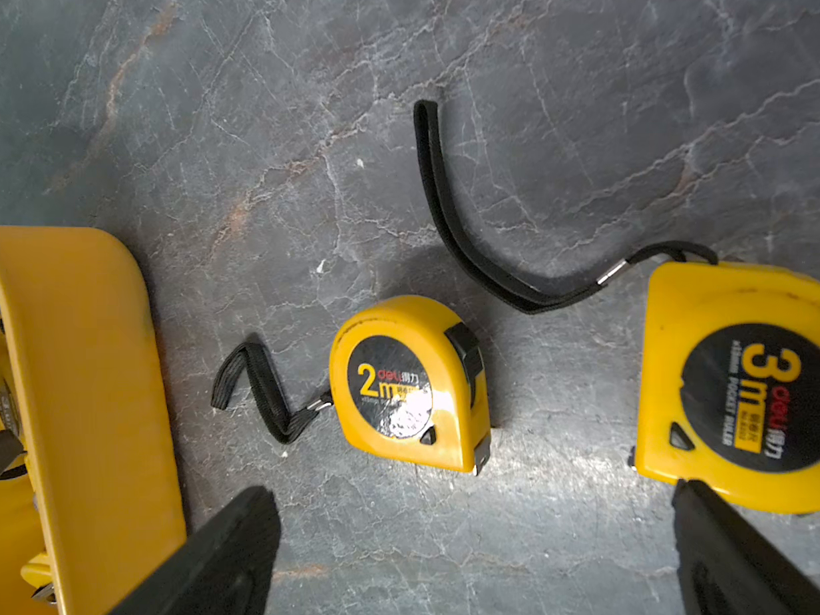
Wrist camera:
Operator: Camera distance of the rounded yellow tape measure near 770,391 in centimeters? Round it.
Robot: 11 centimeters
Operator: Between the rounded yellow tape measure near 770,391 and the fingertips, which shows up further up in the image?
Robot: the rounded yellow tape measure near 770,391
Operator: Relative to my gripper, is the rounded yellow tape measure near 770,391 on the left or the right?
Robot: right
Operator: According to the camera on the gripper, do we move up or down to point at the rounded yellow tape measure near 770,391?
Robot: up
